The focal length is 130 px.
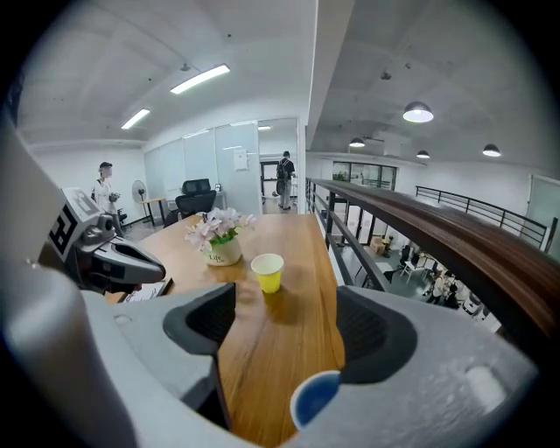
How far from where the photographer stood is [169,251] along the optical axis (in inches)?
18.34

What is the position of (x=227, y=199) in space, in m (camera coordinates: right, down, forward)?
(-1.437, -0.553, 3.276)

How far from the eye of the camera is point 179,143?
112.67 inches

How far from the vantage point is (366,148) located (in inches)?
166.61

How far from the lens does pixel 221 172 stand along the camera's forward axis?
3.057 m

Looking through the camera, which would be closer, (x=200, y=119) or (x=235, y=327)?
(x=235, y=327)

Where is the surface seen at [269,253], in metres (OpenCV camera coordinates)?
(-0.048, 0.117, 0.469)

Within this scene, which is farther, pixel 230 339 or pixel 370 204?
pixel 370 204

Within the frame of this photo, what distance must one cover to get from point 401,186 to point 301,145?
17.899 feet

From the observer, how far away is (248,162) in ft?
9.609

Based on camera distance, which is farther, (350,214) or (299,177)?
(350,214)

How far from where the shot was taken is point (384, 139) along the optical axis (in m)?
3.585

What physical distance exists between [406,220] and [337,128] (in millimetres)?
5602

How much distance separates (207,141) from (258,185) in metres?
1.796

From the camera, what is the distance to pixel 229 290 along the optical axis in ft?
0.251

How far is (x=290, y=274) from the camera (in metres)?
0.365

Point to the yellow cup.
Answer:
(267, 271)

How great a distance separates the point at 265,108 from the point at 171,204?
3023mm
